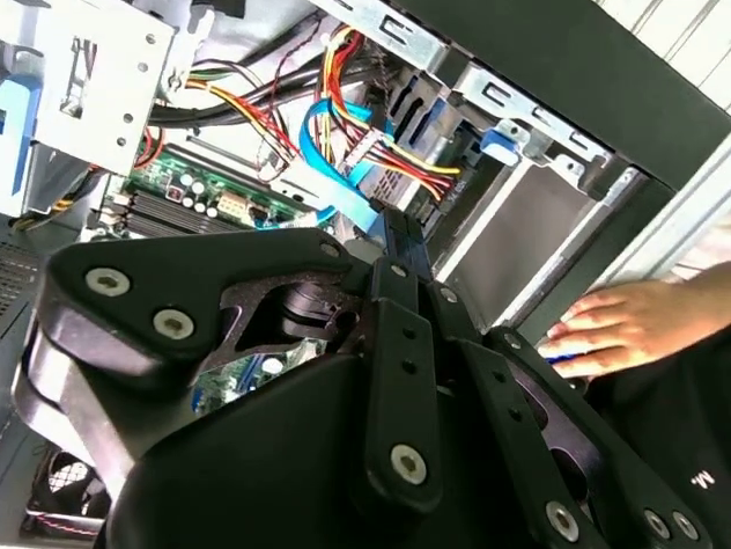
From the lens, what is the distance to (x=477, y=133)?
0.21 metres

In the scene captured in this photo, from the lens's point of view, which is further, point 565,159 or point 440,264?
point 440,264

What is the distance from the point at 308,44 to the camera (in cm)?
29.8

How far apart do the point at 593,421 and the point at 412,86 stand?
23.1cm

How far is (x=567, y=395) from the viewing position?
4.32 inches

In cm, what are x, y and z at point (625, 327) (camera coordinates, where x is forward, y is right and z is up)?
(45.3, 25.9, -5.2)

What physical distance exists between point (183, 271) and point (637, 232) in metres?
0.21

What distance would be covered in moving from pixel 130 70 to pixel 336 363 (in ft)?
0.45

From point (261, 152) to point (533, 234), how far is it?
20.1 cm

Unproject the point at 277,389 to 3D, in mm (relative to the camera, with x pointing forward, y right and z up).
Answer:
(76, -15, -19)

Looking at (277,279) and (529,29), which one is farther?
(529,29)

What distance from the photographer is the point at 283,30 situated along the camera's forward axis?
0.30 metres

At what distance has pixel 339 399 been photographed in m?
0.08

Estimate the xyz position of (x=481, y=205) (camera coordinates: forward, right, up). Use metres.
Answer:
(0.227, 0.058, 0.034)

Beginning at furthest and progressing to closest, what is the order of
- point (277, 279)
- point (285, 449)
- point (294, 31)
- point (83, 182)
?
point (83, 182) > point (294, 31) > point (277, 279) > point (285, 449)

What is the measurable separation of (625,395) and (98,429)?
0.85 metres

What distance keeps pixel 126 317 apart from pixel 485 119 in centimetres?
17.6

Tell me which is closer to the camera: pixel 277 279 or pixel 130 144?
pixel 277 279

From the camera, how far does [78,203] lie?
340 mm

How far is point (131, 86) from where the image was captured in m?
0.16

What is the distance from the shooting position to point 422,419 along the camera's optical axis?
0.07m

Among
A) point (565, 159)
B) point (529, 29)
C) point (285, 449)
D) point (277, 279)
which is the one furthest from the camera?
point (565, 159)

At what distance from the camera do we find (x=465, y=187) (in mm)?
207
